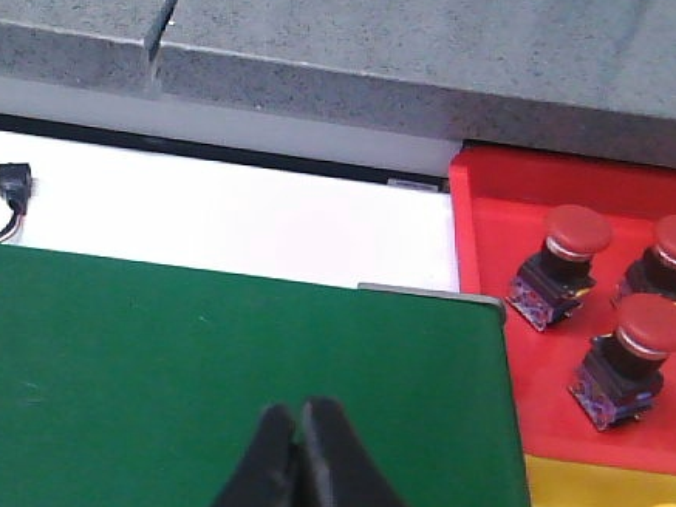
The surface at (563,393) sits 45.5 cm from the camera.
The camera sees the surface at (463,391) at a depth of 36.4 cm.
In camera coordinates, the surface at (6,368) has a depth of 33.4 cm.
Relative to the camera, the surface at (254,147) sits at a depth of 56.8 cm.
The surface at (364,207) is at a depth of 55.2 cm.
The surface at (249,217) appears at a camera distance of 52.8 cm.
